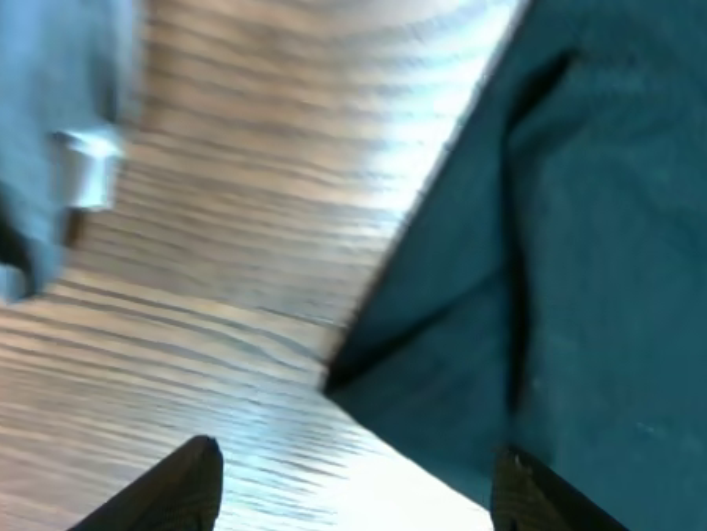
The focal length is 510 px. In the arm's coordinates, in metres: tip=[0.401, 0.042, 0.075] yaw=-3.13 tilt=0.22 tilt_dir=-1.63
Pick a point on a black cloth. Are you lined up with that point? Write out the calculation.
Black cloth: at (607, 322)
Going straight down, the gripper lands at: (354, 325)
Error right in the image ≈ 0.088 m
Error up in the image ≈ 0.001 m
Image right, in the arm's axes = (cos(yaw), sin(yaw)) = (cos(-3.13), sin(-3.13)) = (-1.000, -0.012)
Image up, in the arm's axes = (-sin(yaw), cos(yaw)) = (0.012, -1.000)
Move = error right × image right + error up × image up = 0.088 × (-1.000, -0.012) + 0.001 × (0.012, -1.000) = (-0.088, -0.002) m
Target = tip + move = (0.401, 0.042) + (-0.088, -0.002) = (0.313, 0.040) m
Distance to move = √((-0.088)² + (-0.002)²) = 0.088 m
Lined up (within 0.02 m)? 0.088 ≥ 0.02, so no
